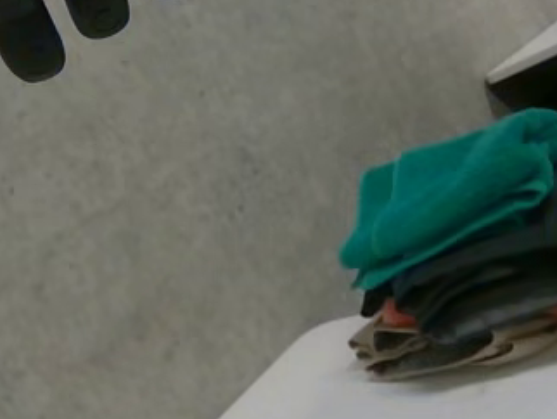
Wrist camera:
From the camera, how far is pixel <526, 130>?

The camera is 60.9 cm from pixel <526, 130>.

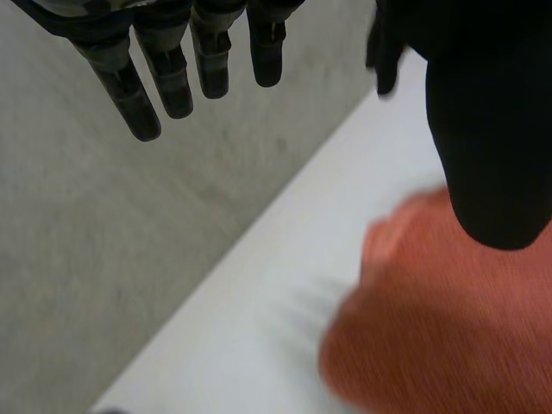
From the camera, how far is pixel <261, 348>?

The camera is 35.8 cm from pixel <261, 348>.

